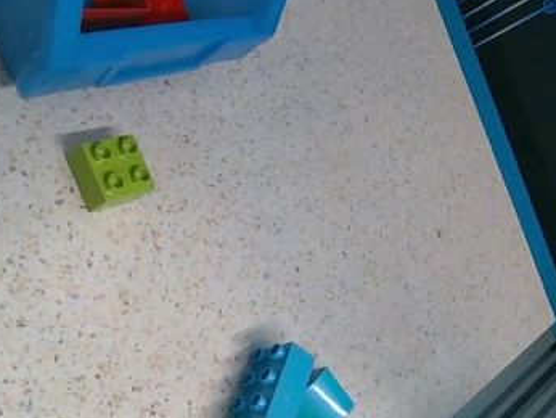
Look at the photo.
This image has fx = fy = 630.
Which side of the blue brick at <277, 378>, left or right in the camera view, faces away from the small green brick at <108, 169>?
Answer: right
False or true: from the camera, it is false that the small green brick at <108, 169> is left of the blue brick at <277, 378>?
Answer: false
